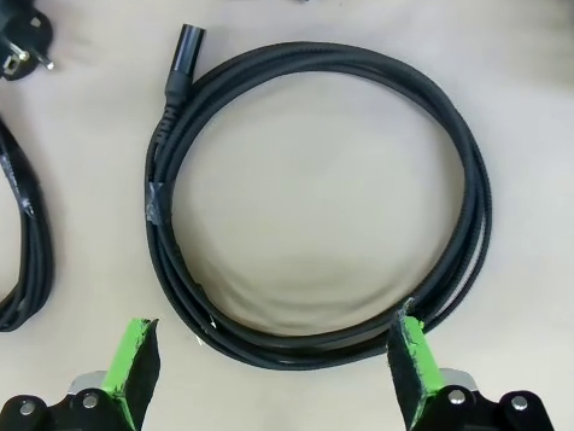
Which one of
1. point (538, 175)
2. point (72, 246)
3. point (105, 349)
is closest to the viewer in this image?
point (538, 175)

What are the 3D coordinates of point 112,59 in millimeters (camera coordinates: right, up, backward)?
(-84, 75, -191)

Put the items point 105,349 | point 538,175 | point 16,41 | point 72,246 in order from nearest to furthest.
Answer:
1. point 16,41
2. point 538,175
3. point 72,246
4. point 105,349

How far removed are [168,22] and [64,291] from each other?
16.2 centimetres

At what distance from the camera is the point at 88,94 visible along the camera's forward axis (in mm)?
196

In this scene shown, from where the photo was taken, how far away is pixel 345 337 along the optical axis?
22.3 cm

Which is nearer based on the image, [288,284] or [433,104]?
[433,104]

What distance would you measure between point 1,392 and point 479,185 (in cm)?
35.2

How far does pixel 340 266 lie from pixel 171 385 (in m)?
0.129

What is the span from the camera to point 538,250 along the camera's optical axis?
0.212 meters

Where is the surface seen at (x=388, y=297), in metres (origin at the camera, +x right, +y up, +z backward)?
(0.054, -0.043, -0.223)

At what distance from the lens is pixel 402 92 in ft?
0.610

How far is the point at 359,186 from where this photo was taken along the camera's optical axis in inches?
8.08

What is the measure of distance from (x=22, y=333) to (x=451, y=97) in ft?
0.953

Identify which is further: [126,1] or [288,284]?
[288,284]

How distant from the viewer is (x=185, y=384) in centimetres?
24.6

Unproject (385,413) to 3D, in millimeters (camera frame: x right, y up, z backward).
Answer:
(61, -123, -248)

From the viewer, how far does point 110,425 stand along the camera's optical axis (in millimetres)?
87

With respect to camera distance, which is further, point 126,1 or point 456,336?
point 456,336

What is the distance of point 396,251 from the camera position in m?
0.214

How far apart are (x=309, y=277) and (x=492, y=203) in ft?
0.333

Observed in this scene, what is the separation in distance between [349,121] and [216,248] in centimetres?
9.0

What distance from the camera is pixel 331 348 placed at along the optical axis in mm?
225
